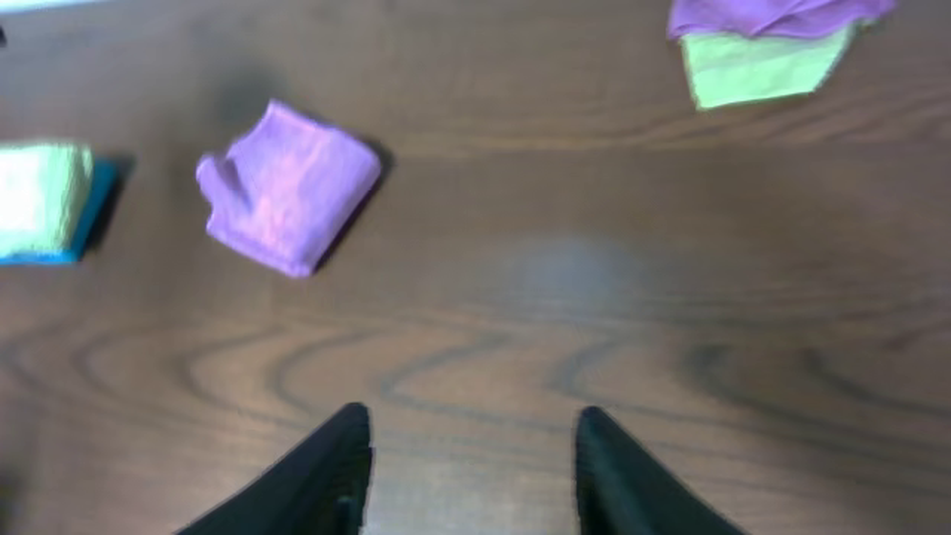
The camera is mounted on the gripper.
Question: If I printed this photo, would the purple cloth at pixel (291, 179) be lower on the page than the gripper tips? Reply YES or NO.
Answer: NO

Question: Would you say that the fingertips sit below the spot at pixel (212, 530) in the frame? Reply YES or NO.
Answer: NO

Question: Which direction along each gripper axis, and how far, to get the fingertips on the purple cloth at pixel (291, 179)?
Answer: left by 16.9 cm, down by 4.1 cm, forward by 36.5 cm

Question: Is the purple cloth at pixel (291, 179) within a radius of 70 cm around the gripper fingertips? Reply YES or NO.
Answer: YES

